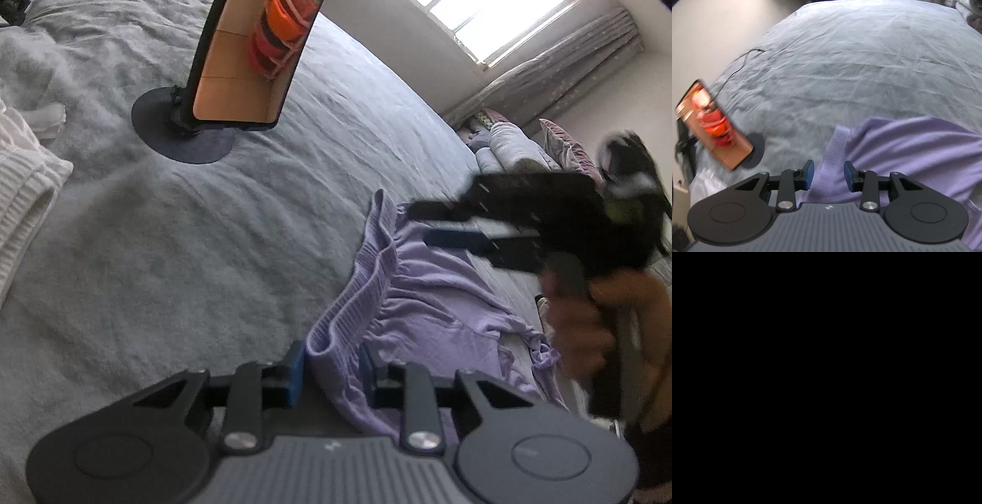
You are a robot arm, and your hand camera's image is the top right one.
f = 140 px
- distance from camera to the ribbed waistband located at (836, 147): 21.0 centimetres
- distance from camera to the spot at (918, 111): 20.7 centimetres
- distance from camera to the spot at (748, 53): 67.8 centimetres
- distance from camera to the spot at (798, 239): 3.8 centimetres
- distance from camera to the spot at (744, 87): 43.3 centimetres
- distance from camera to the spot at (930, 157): 16.4 centimetres
